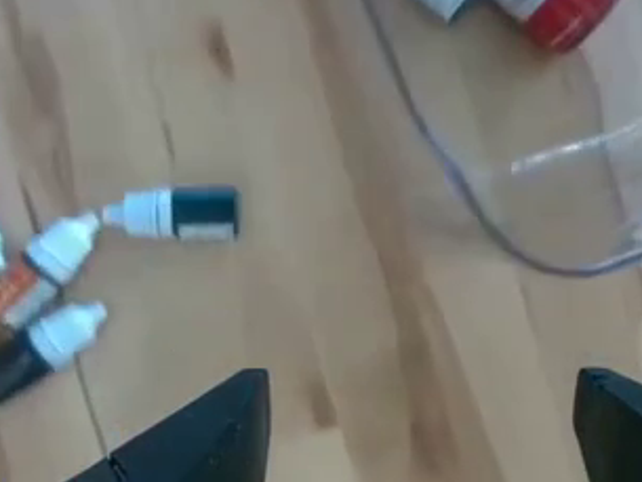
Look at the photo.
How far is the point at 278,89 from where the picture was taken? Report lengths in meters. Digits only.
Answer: 0.277
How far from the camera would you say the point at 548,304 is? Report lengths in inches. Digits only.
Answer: 11.1
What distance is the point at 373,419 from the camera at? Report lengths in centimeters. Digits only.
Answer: 27.0
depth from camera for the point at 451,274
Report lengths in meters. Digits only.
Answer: 0.279
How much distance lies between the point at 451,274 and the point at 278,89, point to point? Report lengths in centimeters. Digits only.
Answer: 10.1
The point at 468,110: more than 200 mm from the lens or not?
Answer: Yes.
